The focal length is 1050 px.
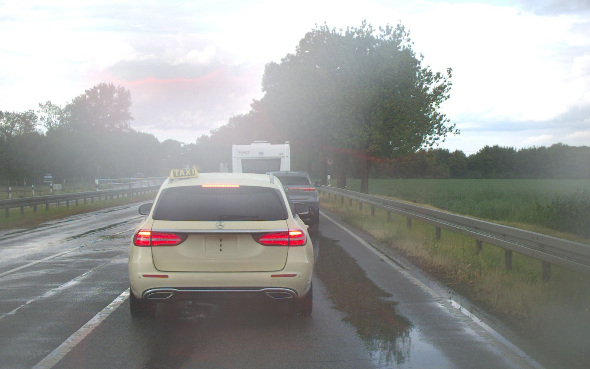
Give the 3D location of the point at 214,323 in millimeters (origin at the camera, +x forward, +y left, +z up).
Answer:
(9717, 721, -1307)

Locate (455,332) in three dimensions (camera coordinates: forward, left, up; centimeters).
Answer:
(987, -153, -141)

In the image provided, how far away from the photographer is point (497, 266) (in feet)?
48.5

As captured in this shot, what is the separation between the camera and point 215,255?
9.62 meters

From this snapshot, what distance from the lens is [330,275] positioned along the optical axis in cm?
972

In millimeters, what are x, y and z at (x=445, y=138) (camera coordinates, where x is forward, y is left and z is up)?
(64085, -9295, 2532)

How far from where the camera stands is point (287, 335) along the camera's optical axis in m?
9.66

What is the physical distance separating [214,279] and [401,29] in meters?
59.3

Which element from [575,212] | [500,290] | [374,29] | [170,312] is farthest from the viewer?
[374,29]

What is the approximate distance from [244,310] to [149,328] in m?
0.87

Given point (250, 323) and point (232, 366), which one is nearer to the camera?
point (232, 366)

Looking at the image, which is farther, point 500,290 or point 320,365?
point 500,290

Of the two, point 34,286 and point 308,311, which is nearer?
point 308,311

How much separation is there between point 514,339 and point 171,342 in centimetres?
306

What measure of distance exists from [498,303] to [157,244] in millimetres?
3996

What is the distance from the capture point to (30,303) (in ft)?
40.4

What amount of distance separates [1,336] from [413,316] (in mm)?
4179

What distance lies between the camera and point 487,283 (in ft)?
43.0

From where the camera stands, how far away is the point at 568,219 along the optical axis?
1550 inches

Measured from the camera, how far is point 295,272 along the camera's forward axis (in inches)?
380

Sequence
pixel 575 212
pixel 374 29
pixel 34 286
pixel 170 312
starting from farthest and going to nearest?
1. pixel 374 29
2. pixel 575 212
3. pixel 34 286
4. pixel 170 312

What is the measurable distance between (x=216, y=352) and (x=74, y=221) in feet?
116

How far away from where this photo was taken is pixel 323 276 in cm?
1011
